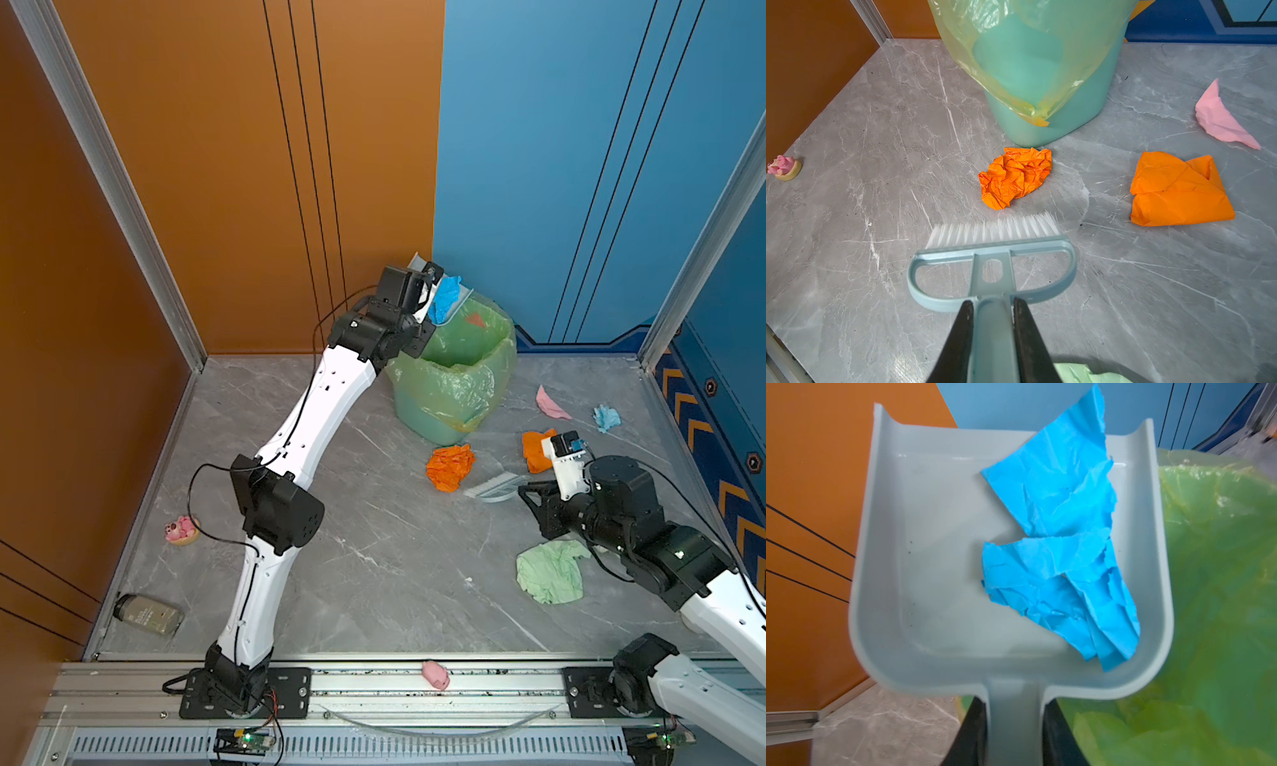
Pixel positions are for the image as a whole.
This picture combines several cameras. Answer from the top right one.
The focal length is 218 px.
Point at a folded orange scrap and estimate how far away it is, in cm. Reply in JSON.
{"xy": [1177, 190], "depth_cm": 26.6}
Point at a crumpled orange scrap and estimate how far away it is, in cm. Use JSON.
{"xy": [1016, 175], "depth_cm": 34.0}
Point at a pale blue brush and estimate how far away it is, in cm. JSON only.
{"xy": [993, 254], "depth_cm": 13.2}
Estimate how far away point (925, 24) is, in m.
0.663
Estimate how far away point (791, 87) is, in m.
0.583
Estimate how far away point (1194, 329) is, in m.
0.224
